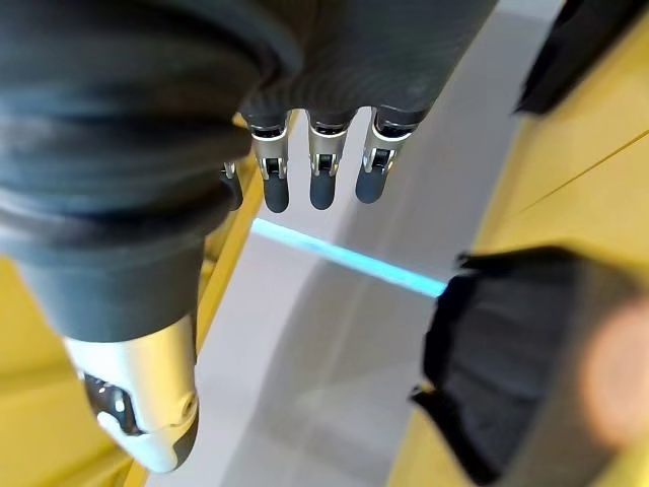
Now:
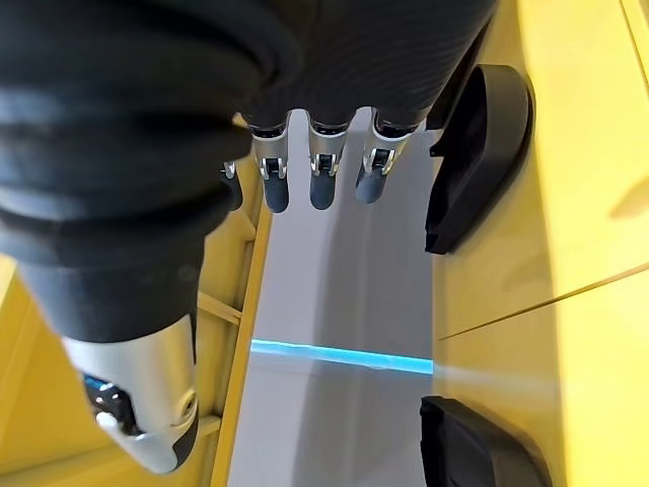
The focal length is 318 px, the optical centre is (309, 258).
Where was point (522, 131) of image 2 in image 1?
out of view
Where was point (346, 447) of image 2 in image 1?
[333, 351]
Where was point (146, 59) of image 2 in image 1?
on the gripper
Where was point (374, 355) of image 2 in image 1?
[388, 266]
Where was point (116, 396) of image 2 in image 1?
on the gripper
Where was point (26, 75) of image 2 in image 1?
on the gripper
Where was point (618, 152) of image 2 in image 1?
out of view
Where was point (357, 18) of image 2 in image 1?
on the gripper
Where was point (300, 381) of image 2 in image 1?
[300, 276]
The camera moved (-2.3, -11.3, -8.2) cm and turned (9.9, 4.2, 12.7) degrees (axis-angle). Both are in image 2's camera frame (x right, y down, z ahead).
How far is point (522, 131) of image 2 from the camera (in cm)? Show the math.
Match in image 1: out of view, so can't triangulate
Depth ≈ 25.7 cm
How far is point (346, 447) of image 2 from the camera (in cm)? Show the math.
Match in image 1: (333, 351)
Lens distortion: small
Without the rotation = (333, 351) rotated by (-9.9, -4.2, -12.7) degrees = (338, 408)
Parallax in y = 408 − 447 = -39 px
Pixels from centre = 408 − 258 = 150 px
Depth = (focal length × move down − pixels from centre × move ahead) / parallax = (318 × (-11.3) − 150 × (-8.2)) / (-39) = (-3593.4 − (-1230)) / (-39) = -2363.4 / (-39) = 60.6 cm
